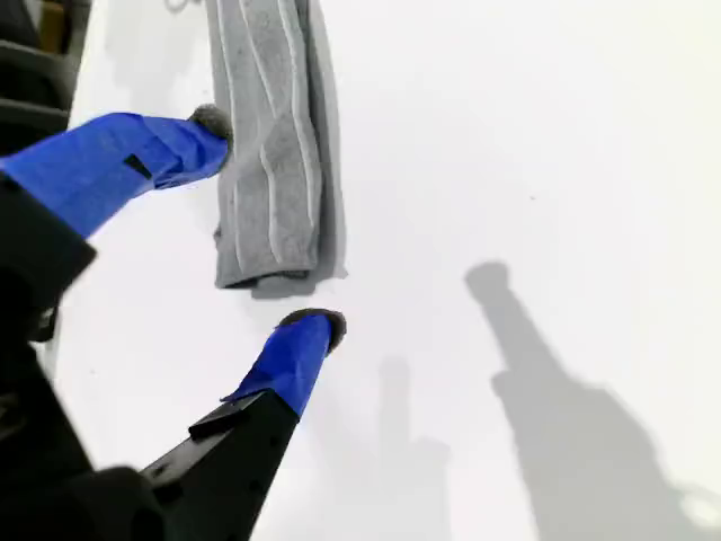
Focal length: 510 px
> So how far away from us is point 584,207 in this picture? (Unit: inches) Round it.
It's 7 in away.
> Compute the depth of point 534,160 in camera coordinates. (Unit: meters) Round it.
It's about 0.18 m away.
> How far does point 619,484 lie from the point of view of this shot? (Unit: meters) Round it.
It's roughly 0.16 m from the lens.
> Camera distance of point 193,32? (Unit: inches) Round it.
16 in.
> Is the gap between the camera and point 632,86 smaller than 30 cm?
Yes.
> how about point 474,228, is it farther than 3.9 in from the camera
Yes.
